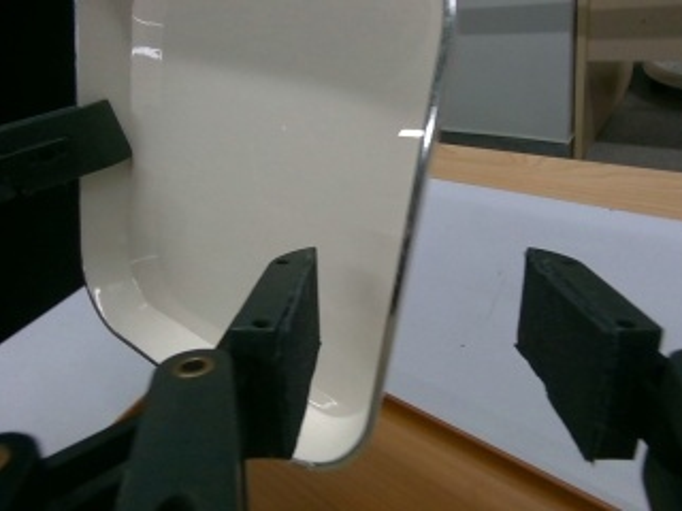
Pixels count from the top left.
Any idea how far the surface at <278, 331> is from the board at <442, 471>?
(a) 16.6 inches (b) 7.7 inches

b

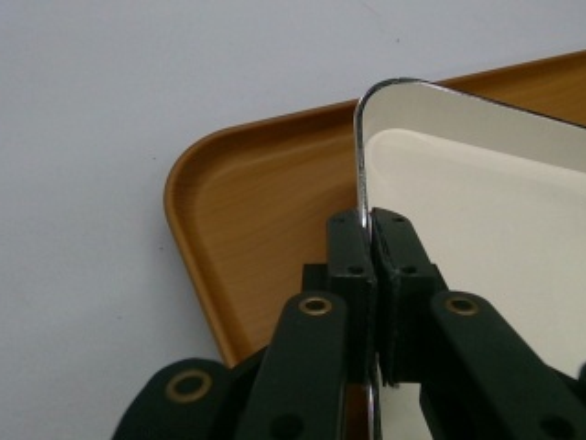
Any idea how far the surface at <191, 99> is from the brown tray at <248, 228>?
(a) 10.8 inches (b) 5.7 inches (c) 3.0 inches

c

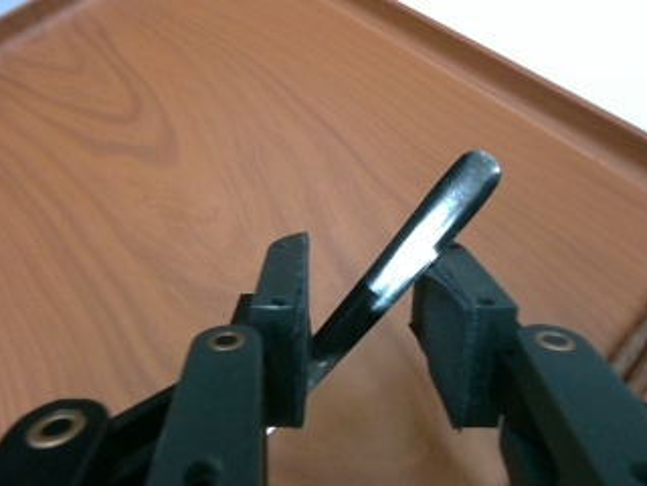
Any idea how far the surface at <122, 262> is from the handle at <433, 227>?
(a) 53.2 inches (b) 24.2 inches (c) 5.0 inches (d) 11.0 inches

c

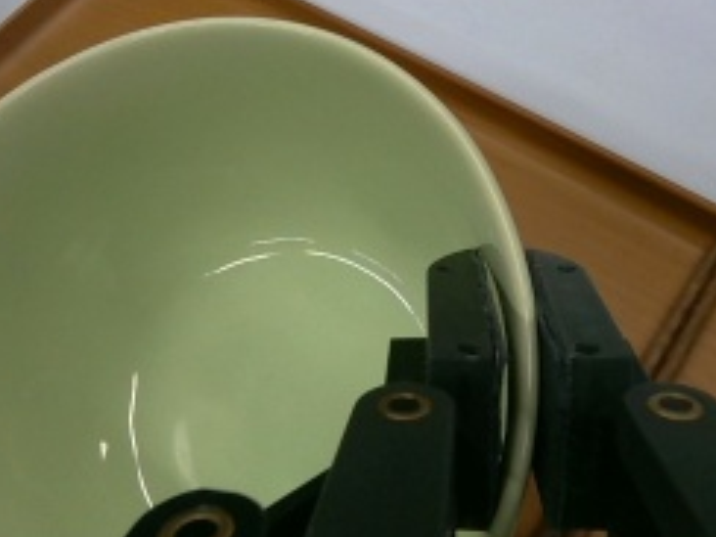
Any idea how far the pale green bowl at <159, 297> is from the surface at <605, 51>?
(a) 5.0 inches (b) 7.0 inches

b

